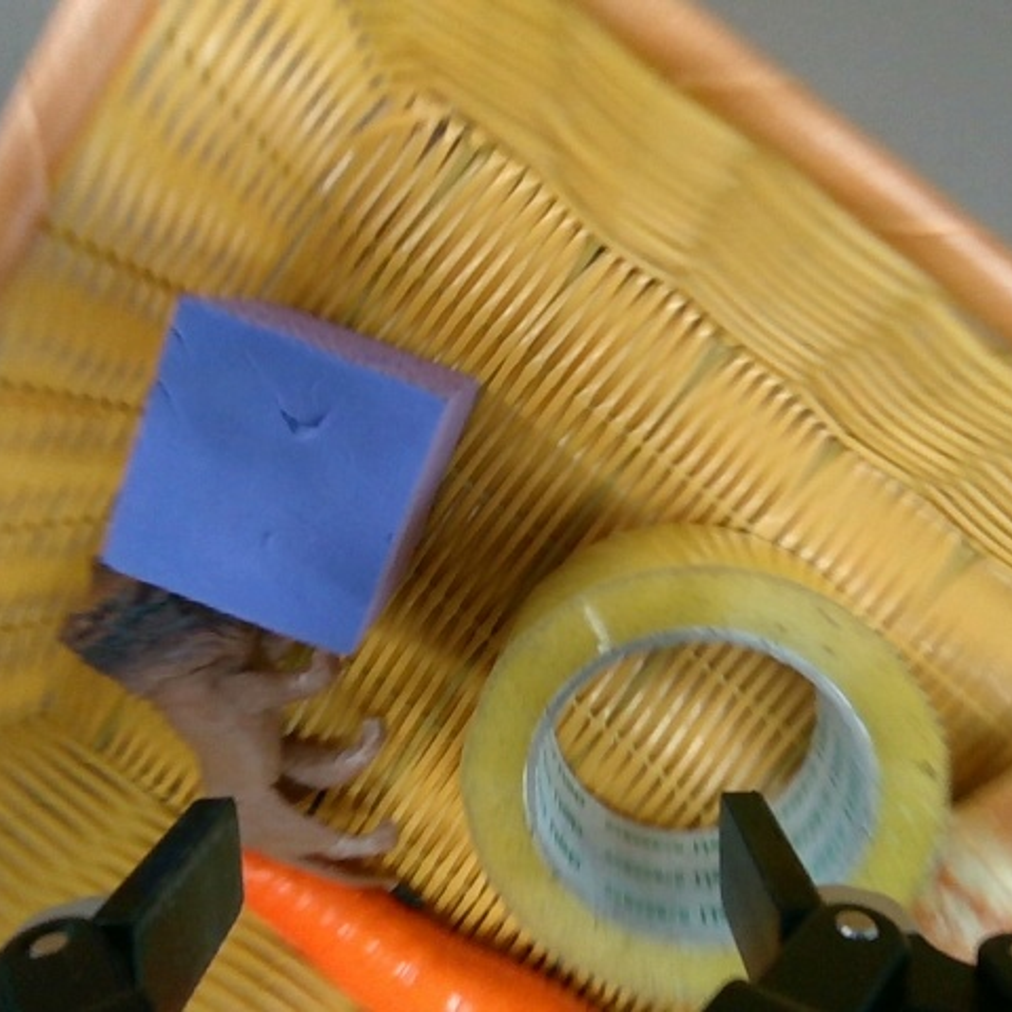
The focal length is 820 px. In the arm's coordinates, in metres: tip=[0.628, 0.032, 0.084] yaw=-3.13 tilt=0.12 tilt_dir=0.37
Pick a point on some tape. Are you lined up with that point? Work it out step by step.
Tape: pixel (703, 762)
Spot straight below the gripper: (495, 767)
Gap right in the image: about 0.051 m
Gap up in the image: about -0.022 m
Image right, in the arm's axes = (cos(yaw), sin(yaw)) = (cos(-3.13), sin(-3.13)) = (-1.000, -0.012)
Image up, in the arm's axes = (-sin(yaw), cos(yaw)) = (0.012, -1.000)
Move = gap right * image right + gap up * image up = 0.051 * (-1.000, -0.012) + (-0.022) * (0.012, -1.000) = (-0.051, 0.021) m
Target = tip + move = (0.628, 0.032) + (-0.051, 0.021) = (0.577, 0.053) m
Distance to move = sqrt((-0.051)^2 + 0.021^2) = 0.055 m
Lined up (within 0.02 m)? 0.055 >= 0.02, so no
